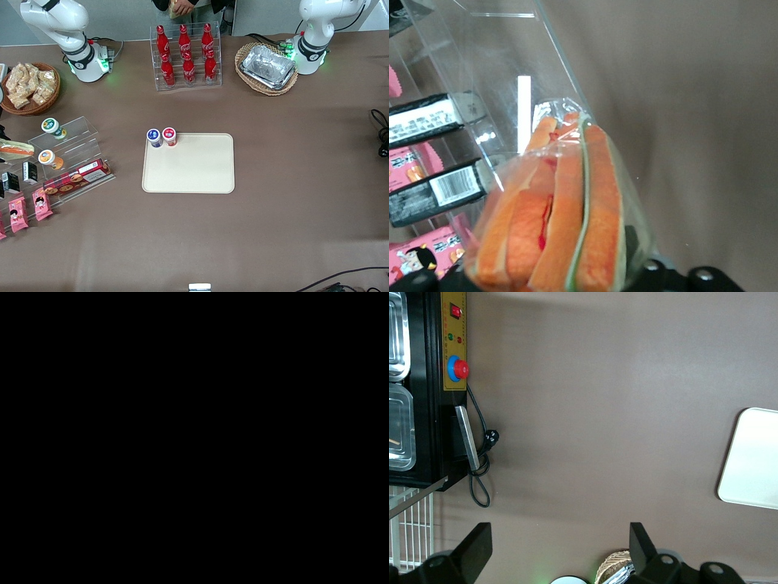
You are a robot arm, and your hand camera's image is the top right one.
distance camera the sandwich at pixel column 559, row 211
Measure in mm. 107 millimetres.
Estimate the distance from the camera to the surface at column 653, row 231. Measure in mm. 345 millimetres.
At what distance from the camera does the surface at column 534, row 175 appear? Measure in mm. 123 millimetres.
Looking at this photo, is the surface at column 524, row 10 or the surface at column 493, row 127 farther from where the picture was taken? The surface at column 524, row 10.
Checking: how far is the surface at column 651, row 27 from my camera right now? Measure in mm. 315 millimetres.
